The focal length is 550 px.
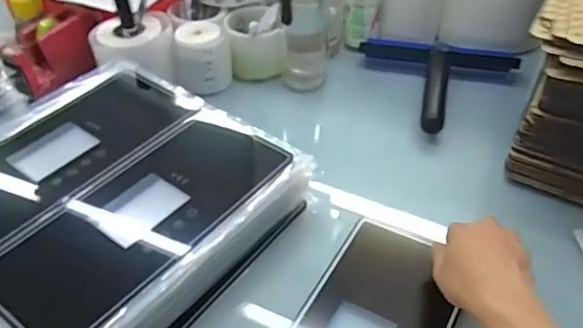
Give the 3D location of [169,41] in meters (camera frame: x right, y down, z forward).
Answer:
(-0.159, -0.158, 0.728)

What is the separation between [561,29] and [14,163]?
0.551m

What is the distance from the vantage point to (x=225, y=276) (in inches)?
20.27

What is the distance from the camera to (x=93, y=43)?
27.74 inches

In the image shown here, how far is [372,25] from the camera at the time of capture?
2.675 ft

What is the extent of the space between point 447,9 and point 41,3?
1.907ft

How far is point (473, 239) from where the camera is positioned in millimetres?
468

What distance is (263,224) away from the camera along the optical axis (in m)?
0.530

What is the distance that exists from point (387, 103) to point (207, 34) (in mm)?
291

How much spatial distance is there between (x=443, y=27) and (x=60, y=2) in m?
0.561

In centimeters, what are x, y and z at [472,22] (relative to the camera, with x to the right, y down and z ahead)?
(26.6, -20.5, 82.1)

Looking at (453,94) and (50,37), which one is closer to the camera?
(50,37)

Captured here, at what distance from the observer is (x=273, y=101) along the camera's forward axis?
31.63 inches

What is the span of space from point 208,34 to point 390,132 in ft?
1.054

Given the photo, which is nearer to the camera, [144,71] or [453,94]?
[144,71]

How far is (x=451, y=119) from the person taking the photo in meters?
0.850

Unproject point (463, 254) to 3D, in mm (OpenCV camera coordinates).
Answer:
(143, 77, 452)

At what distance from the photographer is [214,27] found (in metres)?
0.753

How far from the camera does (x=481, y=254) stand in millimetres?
444
